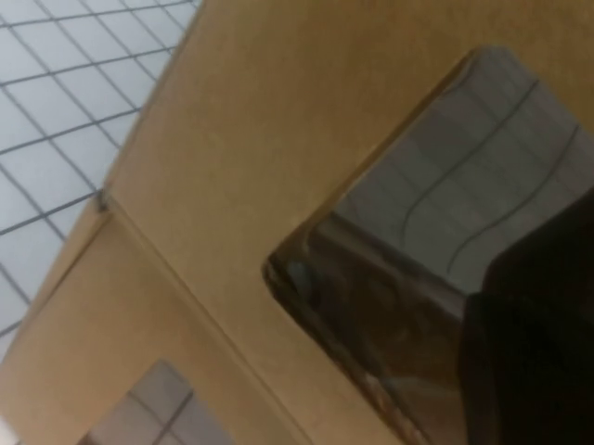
**Question:** Range to the spot at column 131, row 103? I need it in cm. Digits only.
**Answer:** 46.2

**Question:** Compute the depth of the spot at column 126, row 14 in camera coordinates. I need it in cm. Digits only.
**Answer:** 54.0

**Question:** How far from the camera would you say the spot at column 556, row 387 is? I need it in cm. Digits only.
**Answer:** 7.9

